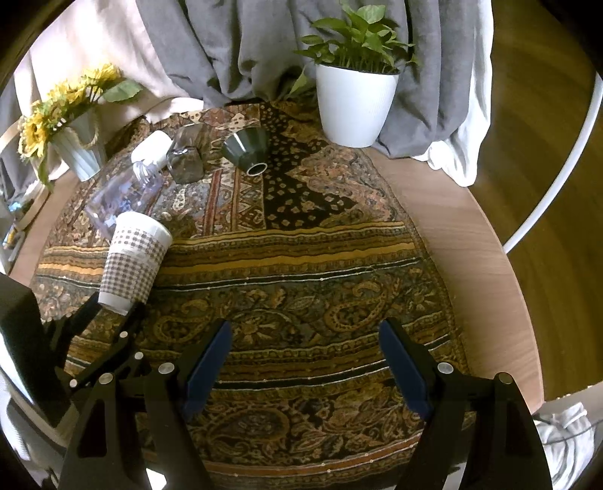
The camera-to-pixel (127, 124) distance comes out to forty centimetres.
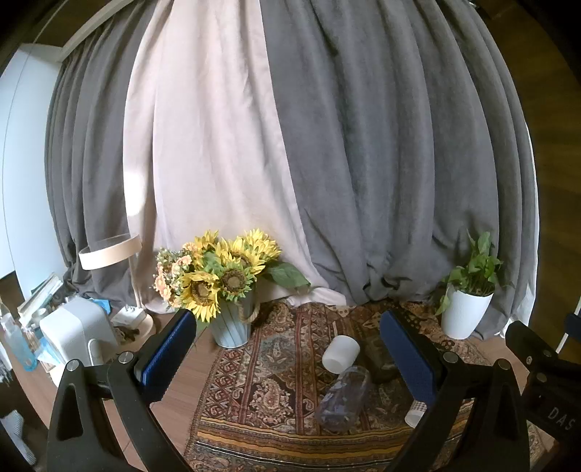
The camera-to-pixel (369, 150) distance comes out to forty-three centimetres.
